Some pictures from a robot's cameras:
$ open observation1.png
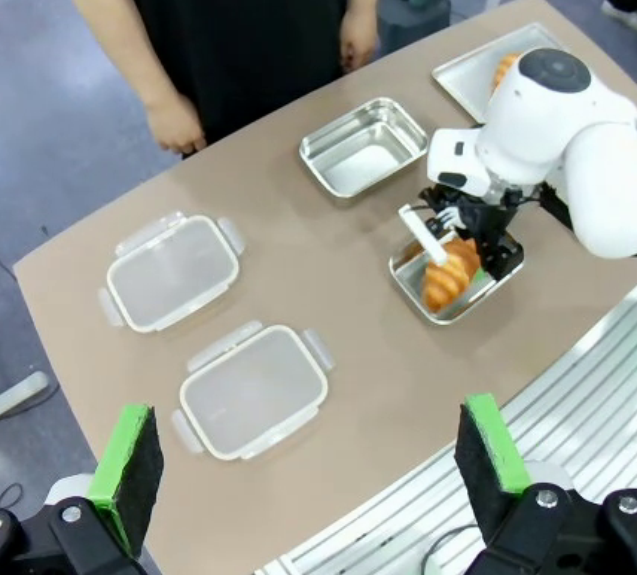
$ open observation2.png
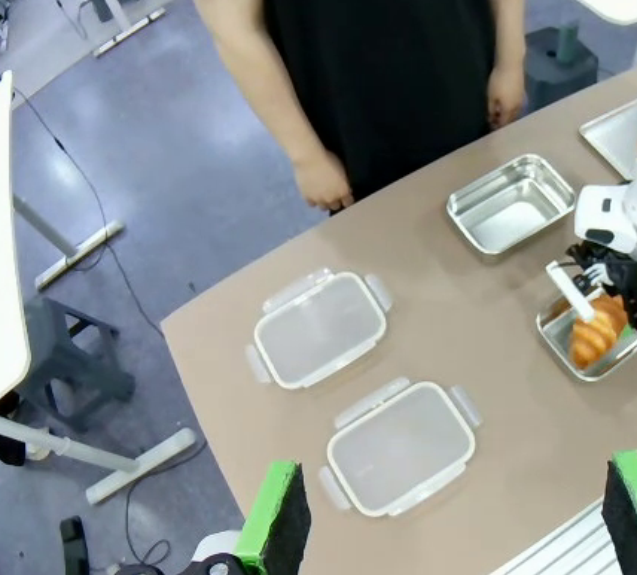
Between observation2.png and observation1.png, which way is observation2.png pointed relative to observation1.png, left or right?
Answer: Left
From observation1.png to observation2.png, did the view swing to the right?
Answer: No
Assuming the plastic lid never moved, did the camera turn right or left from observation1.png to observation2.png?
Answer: Left
